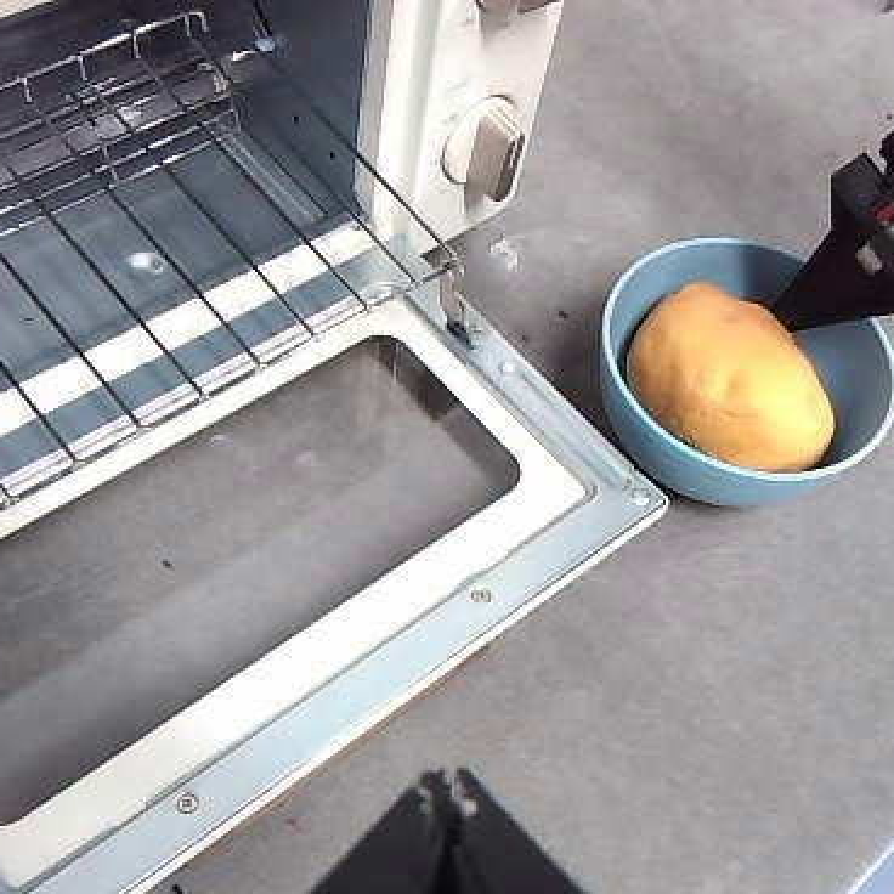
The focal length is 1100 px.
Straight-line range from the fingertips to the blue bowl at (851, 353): 39.8cm.
